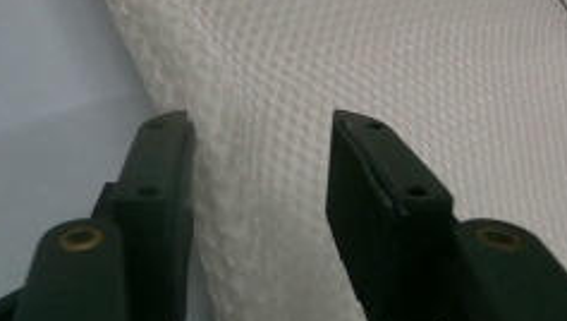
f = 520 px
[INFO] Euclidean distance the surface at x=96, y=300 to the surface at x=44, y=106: 3.0 inches
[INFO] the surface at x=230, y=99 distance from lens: 4.5 inches
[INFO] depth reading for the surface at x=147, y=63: 4.3 inches
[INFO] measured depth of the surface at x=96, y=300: 2.2 inches
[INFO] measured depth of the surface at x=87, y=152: 4.7 inches
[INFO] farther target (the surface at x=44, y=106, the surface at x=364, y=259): the surface at x=44, y=106
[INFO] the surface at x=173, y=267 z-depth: 2.8 inches
